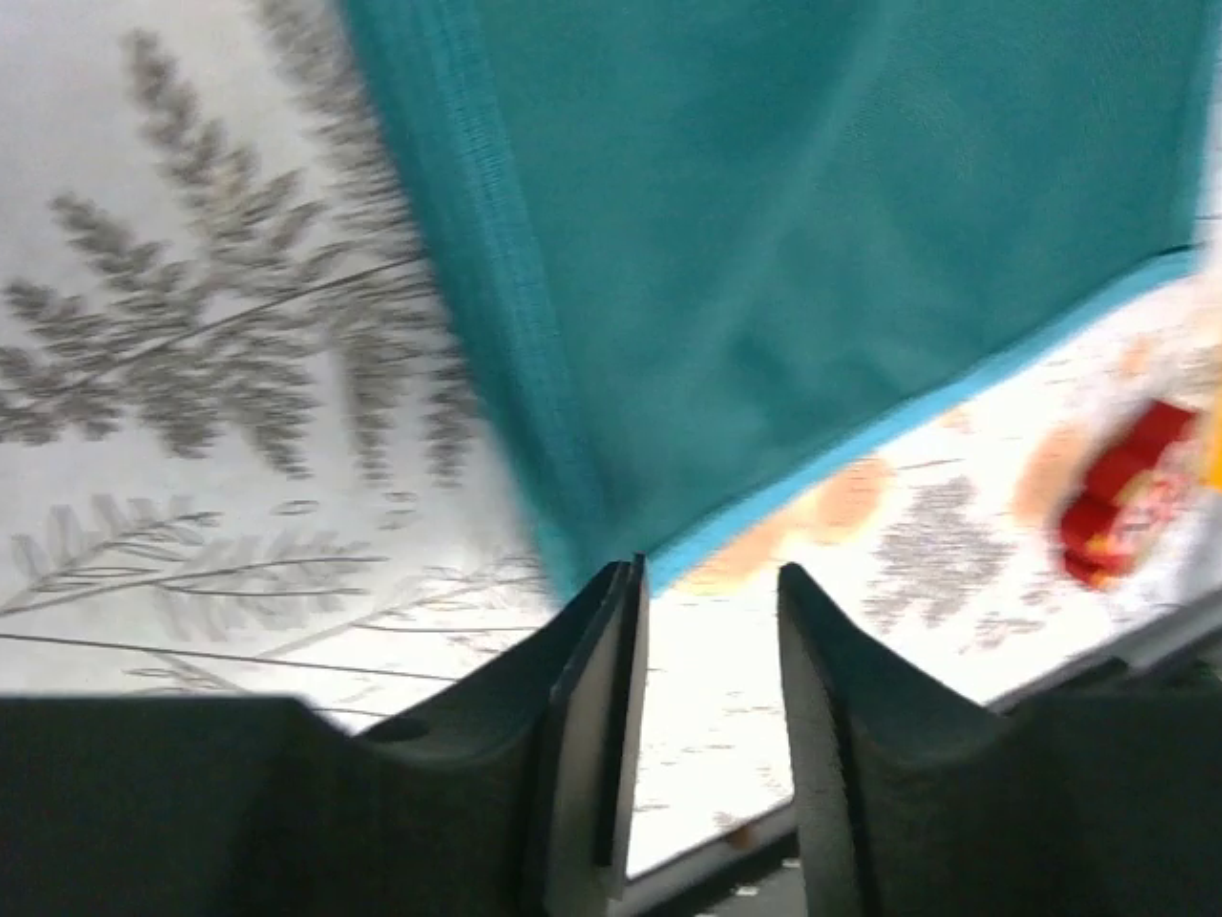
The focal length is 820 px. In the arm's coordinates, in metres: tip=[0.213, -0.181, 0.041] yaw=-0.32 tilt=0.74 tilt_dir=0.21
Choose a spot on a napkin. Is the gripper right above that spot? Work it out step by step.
Napkin: at (802, 251)
Going straight down, the gripper lands at: (627, 508)
Error right in the image: about 0.046 m
Error up in the image: about 0.045 m
Image right, in the arm's axes = (cos(yaw), sin(yaw)) = (cos(-0.32), sin(-0.32)) = (0.949, -0.315)
Image up, in the arm's axes = (-sin(yaw), cos(yaw)) = (0.315, 0.949)
Move = error right * image right + error up * image up = 0.046 * (0.949, -0.315) + 0.045 * (0.315, 0.949) = (0.058, 0.028) m
New position = tip + move = (0.213, -0.181) + (0.058, 0.028) = (0.271, -0.153) m
Distance to move = sqrt(0.058^2 + 0.028^2) = 0.064 m
Lined up (within 0.02 m)? 0.064 >= 0.02, so no
